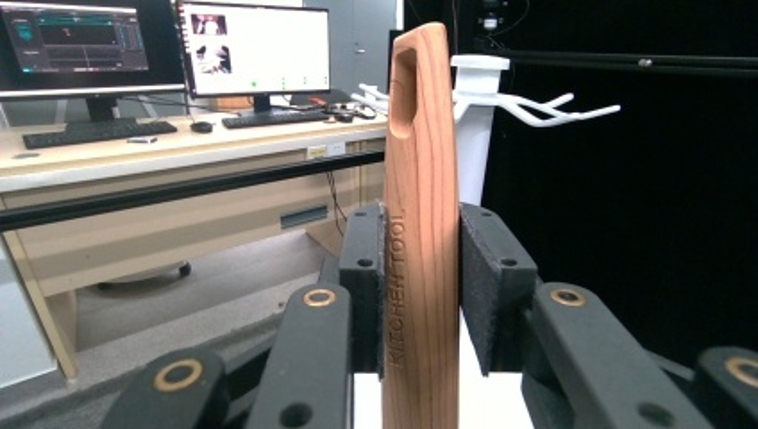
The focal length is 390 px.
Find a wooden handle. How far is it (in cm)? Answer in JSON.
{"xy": [419, 383], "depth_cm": 9.8}
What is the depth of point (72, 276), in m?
1.19
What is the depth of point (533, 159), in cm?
126.6
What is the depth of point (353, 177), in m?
1.63
